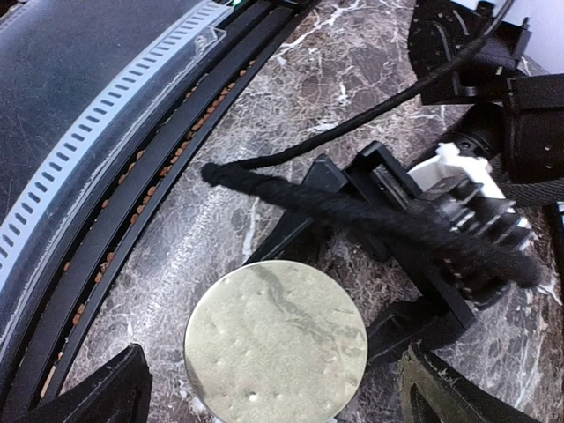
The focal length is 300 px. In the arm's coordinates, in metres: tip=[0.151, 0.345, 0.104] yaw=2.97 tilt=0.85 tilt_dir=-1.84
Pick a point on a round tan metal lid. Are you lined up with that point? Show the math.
Round tan metal lid: pixel (275, 343)
Going straight down, the gripper lands at: (268, 358)
Gap right in the picture ~ 0.004 m
Gap up in the picture ~ 0.008 m
Picture right, in the arm's axes = (cos(yaw), sin(yaw)) = (cos(2.97), sin(2.97)) = (-0.985, 0.171)
Picture up, in the arm's axes = (-sin(yaw), cos(yaw)) = (-0.171, -0.985)
Move = gap right * picture right + gap up * picture up = 0.004 * (-0.985, 0.171) + 0.008 * (-0.171, -0.985) = (-0.005, -0.007) m
New position = tip + move = (0.151, 0.345) + (-0.005, -0.007) = (0.146, 0.338) m
Distance to move = sqrt((-0.005)**2 + (-0.007)**2) = 0.009 m
Lined up (within 0.02 m)? 0.009 < 0.02, so yes
